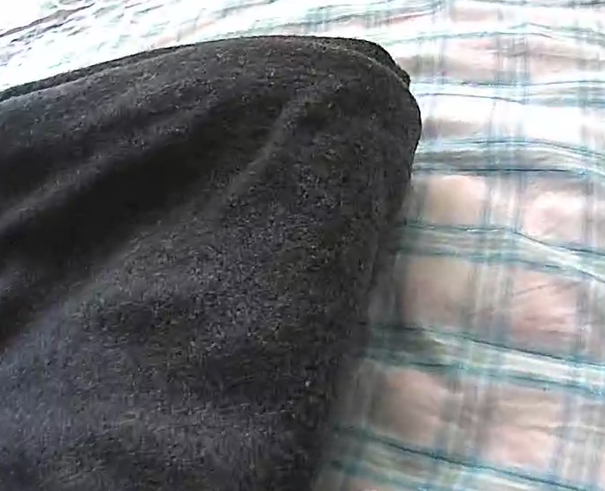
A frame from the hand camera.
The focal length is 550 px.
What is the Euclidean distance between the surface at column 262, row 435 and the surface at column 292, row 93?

Approximately 4 in

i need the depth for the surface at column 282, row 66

Approximately 6 in

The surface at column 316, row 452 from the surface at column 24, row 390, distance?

Approximately 4 in

